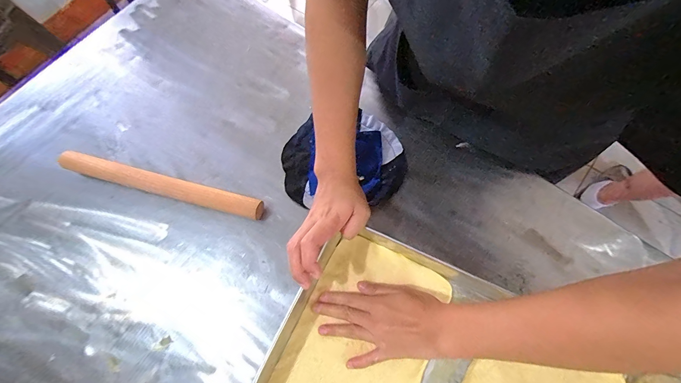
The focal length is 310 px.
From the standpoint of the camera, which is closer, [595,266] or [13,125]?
[595,266]

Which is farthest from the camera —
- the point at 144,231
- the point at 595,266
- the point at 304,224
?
the point at 144,231

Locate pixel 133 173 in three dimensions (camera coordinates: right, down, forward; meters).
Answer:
(-0.305, -0.026, 0.459)

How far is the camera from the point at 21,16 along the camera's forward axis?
4.886ft

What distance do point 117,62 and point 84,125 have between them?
0.127m

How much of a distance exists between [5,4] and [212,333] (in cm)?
186.1

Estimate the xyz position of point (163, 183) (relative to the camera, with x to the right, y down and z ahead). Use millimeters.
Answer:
(-258, -12, 452)

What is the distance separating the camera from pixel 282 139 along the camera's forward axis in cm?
47.0

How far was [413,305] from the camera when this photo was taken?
1.098 feet

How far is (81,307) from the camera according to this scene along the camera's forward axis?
0.406 meters

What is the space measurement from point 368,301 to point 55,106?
1.990ft

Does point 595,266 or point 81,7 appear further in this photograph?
point 81,7

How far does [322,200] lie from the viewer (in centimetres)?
35.4

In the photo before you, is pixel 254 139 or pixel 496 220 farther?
pixel 254 139

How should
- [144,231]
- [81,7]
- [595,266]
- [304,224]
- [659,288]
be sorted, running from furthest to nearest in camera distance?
[81,7], [144,231], [595,266], [304,224], [659,288]

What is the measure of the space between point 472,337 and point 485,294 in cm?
12.4

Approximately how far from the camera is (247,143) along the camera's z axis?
471mm

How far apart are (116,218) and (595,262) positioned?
2.101 ft

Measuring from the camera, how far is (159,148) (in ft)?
1.559

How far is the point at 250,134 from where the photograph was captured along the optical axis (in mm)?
474

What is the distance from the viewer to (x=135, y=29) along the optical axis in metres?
0.565

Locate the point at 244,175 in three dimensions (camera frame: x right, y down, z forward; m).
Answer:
(-0.142, -0.024, 0.457)

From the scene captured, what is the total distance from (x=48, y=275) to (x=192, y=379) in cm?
24.6
